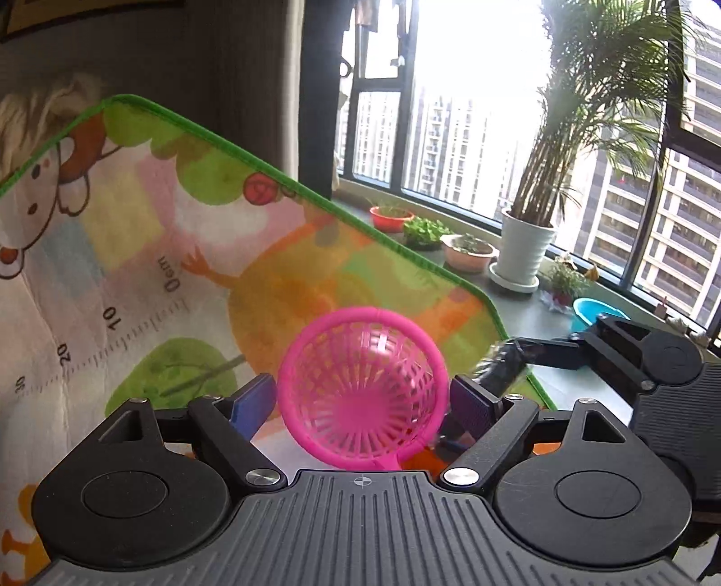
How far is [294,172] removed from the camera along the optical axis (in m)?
0.707

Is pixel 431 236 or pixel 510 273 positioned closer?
pixel 510 273

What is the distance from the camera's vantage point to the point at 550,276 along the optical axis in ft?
5.513

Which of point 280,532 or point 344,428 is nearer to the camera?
point 280,532

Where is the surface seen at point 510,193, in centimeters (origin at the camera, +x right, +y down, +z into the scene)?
(107.4, -75.0, 217.8)

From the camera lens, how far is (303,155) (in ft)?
3.196

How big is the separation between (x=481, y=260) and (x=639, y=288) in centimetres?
104.9

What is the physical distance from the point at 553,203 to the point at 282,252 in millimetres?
1644

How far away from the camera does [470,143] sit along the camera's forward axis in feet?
7.448

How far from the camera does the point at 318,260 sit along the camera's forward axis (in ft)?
1.366

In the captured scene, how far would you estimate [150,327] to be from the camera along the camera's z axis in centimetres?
36.0

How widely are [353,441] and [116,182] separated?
39.6cm

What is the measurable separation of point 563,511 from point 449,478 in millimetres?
26

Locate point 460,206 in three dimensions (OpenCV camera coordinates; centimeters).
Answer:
(76.8, -70.2, 246.7)

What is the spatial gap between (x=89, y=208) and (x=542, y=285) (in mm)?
2033

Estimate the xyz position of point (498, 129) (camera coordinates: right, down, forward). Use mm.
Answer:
(986, -1206, 2065)

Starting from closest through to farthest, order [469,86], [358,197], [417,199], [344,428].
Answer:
[344,428] < [469,86] < [417,199] < [358,197]

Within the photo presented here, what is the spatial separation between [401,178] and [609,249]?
176.3 centimetres

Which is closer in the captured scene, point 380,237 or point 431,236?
point 380,237

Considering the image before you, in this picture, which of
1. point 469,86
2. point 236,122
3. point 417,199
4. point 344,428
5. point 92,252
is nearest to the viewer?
point 344,428

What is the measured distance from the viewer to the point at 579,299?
4.774 ft

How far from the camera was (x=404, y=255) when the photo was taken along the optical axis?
0.452m

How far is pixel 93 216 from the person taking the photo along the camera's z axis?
1.004 ft
